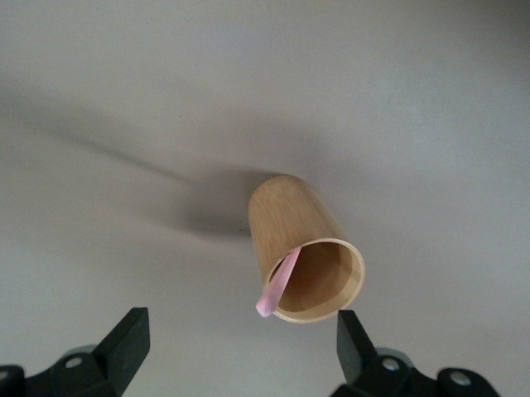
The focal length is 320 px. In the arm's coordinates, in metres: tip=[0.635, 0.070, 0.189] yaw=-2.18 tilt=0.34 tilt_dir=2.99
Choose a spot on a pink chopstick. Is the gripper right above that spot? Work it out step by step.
Pink chopstick: pixel (281, 286)
Spot straight below the gripper: (226, 185)
Offset right in the picture ≈ 0.031 m
Offset up in the picture ≈ -0.030 m
Picture right, in the arm's axes = (cos(yaw), sin(yaw)) = (cos(-2.18), sin(-2.18)) = (-0.572, -0.820)
Picture up, in the arm's axes = (-sin(yaw), cos(yaw)) = (0.820, -0.572)
Move = offset right · picture right + offset up · picture up = 0.031 · (-0.572, -0.820) + (-0.030) · (0.820, -0.572) = (-0.042, -0.008) m
New position = tip + move = (0.635, 0.070) + (-0.042, -0.008) = (0.593, 0.062) m
Length of the move = √((-0.042)² + (-0.008)²) = 0.043 m
Lined up (within 0.02 m)? 0.043 ≥ 0.02, so no
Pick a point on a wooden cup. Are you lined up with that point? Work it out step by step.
Wooden cup: pixel (289, 224)
Spot straight below the gripper: (226, 185)
Offset right in the picture ≈ 0.045 m
Offset up in the picture ≈ -0.002 m
Picture right, in the arm's axes = (cos(yaw), sin(yaw)) = (cos(-2.18), sin(-2.18)) = (-0.572, -0.820)
Picture up, in the arm's axes = (-sin(yaw), cos(yaw)) = (0.820, -0.572)
Move = offset right · picture right + offset up · picture up = 0.045 · (-0.572, -0.820) + (-0.002) · (0.820, -0.572) = (-0.027, -0.036) m
New position = tip + move = (0.635, 0.070) + (-0.027, -0.036) = (0.608, 0.034) m
Length of the move = √((-0.027)² + (-0.036)²) = 0.045 m
Lined up (within 0.02 m)? 0.045 ≥ 0.02, so no
